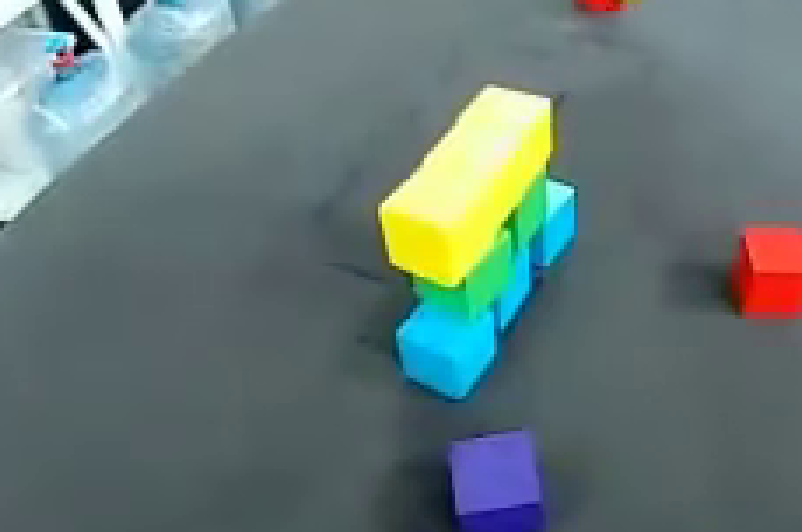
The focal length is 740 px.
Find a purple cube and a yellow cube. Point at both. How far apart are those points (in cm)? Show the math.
Purple cube: at (492, 467), depth ≈ 26.0 cm
Yellow cube: at (446, 218), depth ≈ 26.0 cm
Difference in the image plane ≈ 9.0 cm
Depth difference = 26.0 - 26.0 = 0.0 cm
Total distance = sqrt(difference in the image plane^2 + depth difference^2) = sqrt(9.0^2 + 0.0^2) = 9.0 cm
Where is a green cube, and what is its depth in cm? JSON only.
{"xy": [467, 299], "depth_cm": 29.0}
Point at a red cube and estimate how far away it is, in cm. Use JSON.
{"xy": [772, 253], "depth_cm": 31.3}
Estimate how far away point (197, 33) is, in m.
1.54
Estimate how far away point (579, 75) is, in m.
0.48
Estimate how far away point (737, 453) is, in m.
0.28
